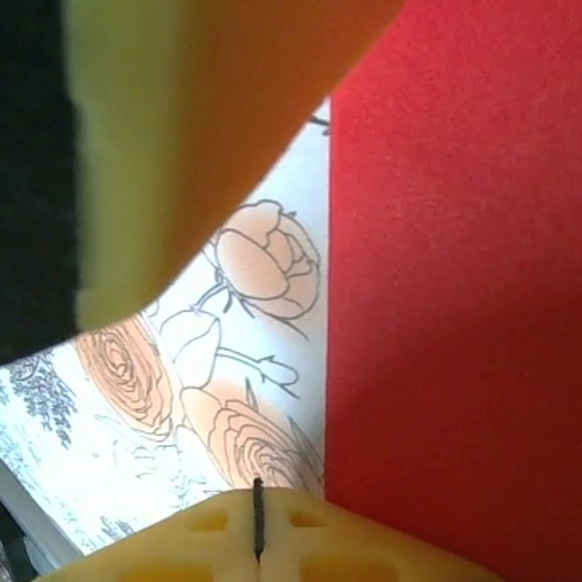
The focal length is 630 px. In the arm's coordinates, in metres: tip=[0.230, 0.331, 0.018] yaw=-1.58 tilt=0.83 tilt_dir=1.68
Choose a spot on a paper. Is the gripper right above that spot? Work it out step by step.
Paper: pixel (536, 296)
Going straight down, the gripper lands at: (293, 491)
Error right in the picture ≈ 0.030 m
Error up in the picture ≈ 0.049 m
Picture right, in the arm's axes = (cos(yaw), sin(yaw)) = (cos(-1.58), sin(-1.58)) = (-0.009, -1.000)
Picture up, in the arm's axes = (-sin(yaw), cos(yaw)) = (1.000, -0.009)
Move = error right · picture right + error up · picture up = 0.030 · (-0.009, -1.000) + 0.049 · (1.000, -0.009) = (0.049, -0.030) m
Goal = tip + move = (0.230, 0.331) + (0.049, -0.030) = (0.279, 0.301) m
Length of the move = √(0.049² + (-0.030)²) = 0.057 m
Lined up (within 0.02 m)? 0.057 ≥ 0.02, so no
